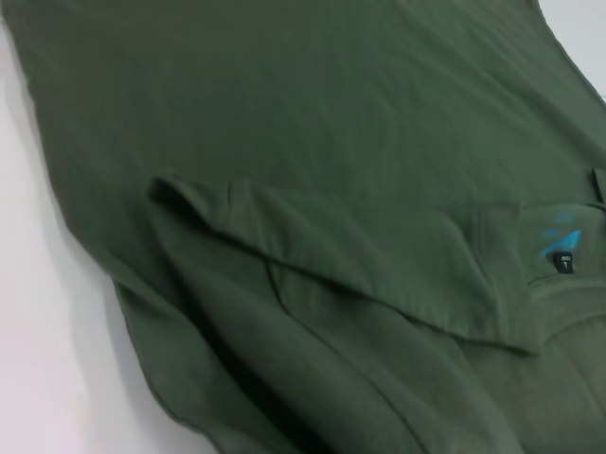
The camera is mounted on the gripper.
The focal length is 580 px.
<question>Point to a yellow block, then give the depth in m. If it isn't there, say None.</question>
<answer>None</answer>
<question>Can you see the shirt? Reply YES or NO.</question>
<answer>YES</answer>
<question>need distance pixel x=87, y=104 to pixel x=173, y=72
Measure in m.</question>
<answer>Around 0.054 metres, point to point.</answer>
